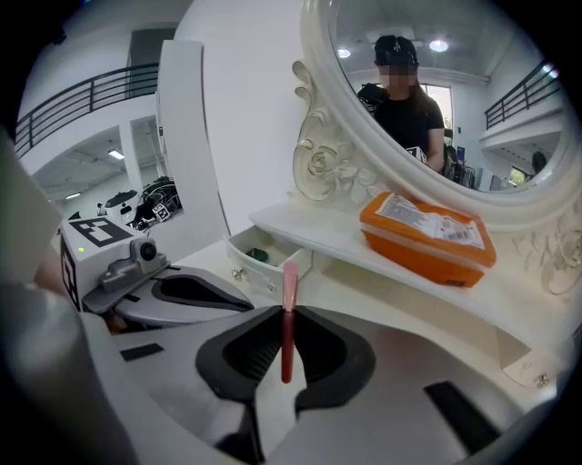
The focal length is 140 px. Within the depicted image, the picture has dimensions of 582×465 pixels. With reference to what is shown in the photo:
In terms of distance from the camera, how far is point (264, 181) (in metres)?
0.46

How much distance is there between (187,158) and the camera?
0.62 m

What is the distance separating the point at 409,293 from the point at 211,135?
1.05 meters

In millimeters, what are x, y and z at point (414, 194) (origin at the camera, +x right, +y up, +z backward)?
(179, 62, -157)

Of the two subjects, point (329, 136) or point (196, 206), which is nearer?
point (329, 136)

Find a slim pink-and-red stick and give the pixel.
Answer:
[288,283]

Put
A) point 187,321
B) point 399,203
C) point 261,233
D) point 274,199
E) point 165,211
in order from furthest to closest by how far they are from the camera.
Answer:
point 165,211
point 274,199
point 261,233
point 399,203
point 187,321

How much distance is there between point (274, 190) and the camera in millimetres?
439

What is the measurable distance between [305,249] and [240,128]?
53.1 cm

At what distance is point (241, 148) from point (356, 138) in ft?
1.53

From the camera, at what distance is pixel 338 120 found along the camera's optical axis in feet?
0.60

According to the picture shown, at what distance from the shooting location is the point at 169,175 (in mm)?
947

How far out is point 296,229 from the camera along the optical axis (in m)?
0.22

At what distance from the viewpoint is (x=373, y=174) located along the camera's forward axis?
0.20m

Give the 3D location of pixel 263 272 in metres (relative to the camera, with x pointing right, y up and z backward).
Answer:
(-0.038, -0.048, -0.182)

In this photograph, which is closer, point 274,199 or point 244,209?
point 274,199

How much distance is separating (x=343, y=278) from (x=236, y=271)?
190mm

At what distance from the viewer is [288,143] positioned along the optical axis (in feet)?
1.07
